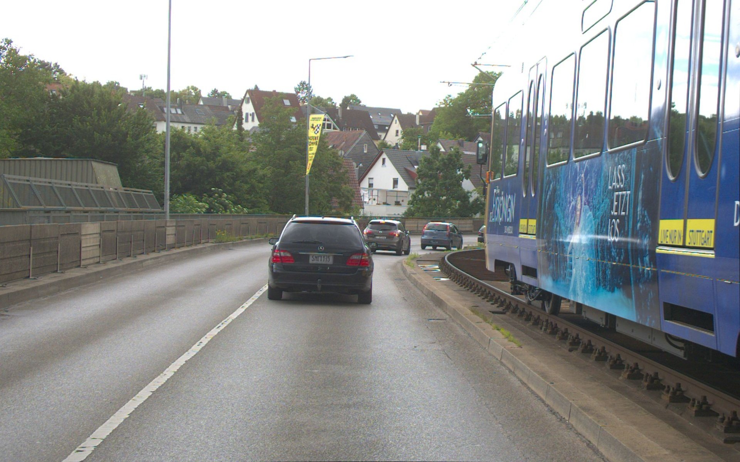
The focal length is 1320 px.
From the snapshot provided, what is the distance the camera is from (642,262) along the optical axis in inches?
394

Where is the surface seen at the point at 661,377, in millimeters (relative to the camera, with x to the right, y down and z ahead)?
(2560, 1304, 11489)

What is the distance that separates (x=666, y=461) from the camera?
7425 millimetres

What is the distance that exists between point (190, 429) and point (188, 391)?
5.72ft

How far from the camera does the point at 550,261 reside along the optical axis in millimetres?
14641

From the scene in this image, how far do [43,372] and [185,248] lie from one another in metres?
29.0

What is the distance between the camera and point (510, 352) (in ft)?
45.4

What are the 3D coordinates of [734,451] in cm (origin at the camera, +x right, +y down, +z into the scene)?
(235, 144, 846)

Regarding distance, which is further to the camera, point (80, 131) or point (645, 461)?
point (80, 131)

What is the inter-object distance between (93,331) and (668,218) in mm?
9036

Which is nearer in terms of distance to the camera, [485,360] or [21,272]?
[485,360]

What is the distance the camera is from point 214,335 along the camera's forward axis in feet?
52.5

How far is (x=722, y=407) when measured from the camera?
969 centimetres

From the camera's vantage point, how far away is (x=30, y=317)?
17.8 meters

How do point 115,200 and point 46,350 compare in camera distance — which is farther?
point 115,200

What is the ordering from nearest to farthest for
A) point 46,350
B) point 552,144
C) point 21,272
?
point 46,350
point 552,144
point 21,272

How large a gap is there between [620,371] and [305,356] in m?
3.40

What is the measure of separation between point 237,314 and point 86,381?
7840mm

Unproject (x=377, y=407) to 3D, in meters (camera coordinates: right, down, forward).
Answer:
(0.08, 1.42, 10.38)

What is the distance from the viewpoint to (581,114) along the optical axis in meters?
13.1

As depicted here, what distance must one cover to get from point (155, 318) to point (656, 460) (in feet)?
39.1

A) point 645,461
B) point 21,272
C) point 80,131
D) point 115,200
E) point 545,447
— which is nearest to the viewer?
point 645,461

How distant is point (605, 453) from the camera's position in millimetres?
8459
